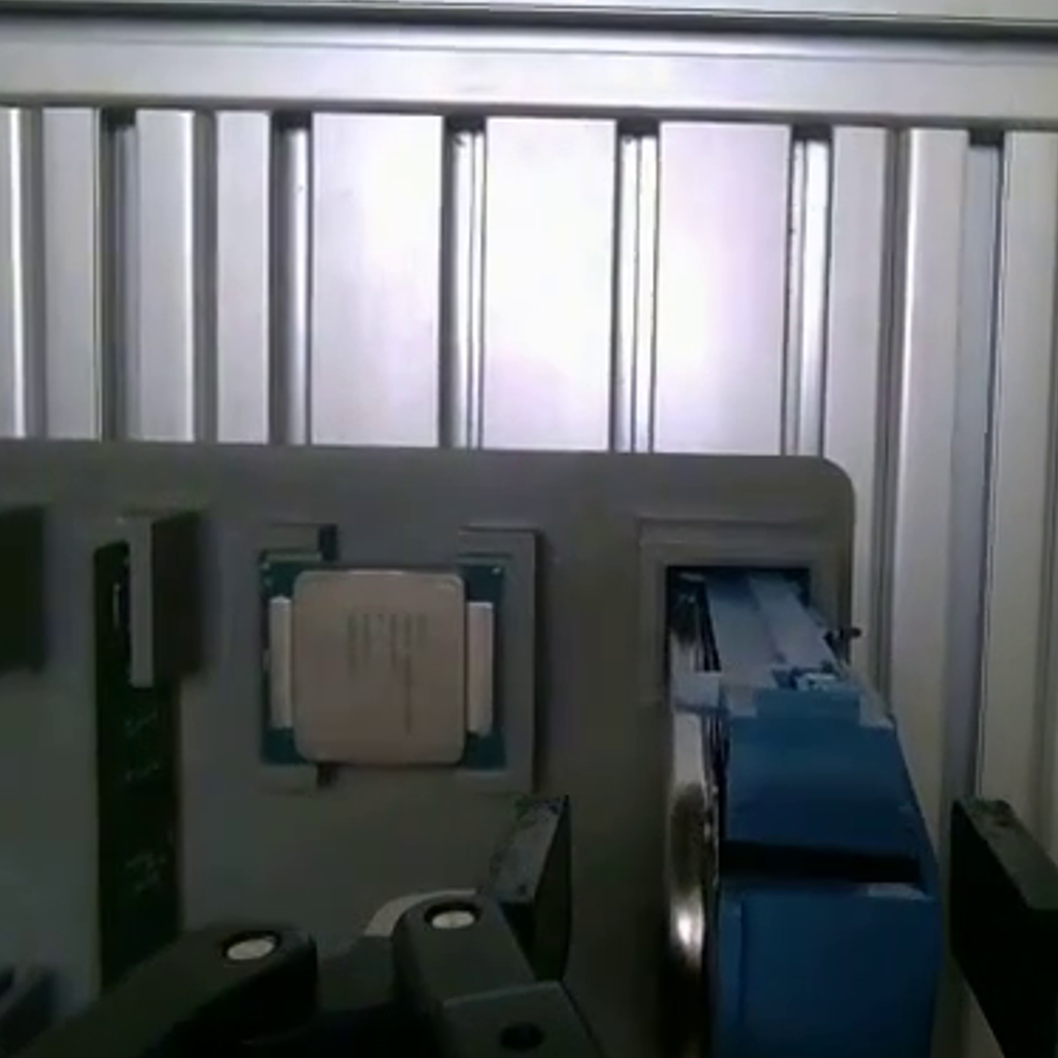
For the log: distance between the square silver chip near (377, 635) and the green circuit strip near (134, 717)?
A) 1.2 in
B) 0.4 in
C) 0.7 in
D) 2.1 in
D
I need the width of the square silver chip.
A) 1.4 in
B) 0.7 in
A
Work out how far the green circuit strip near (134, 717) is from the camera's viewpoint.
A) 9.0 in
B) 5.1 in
A
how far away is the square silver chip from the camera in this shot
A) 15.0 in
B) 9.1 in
B
